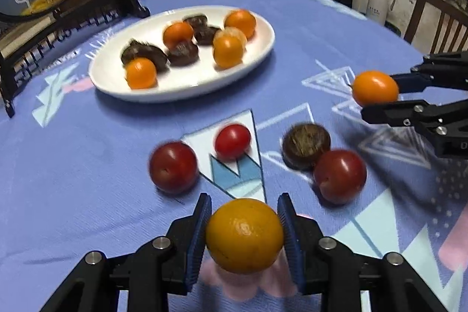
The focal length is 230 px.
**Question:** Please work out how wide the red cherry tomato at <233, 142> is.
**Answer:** around 2.9 cm

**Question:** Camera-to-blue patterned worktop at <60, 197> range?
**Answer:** around 16.8 cm

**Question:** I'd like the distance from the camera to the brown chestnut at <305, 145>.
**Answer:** around 17.4 cm

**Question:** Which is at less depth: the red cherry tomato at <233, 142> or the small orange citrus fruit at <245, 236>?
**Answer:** the small orange citrus fruit

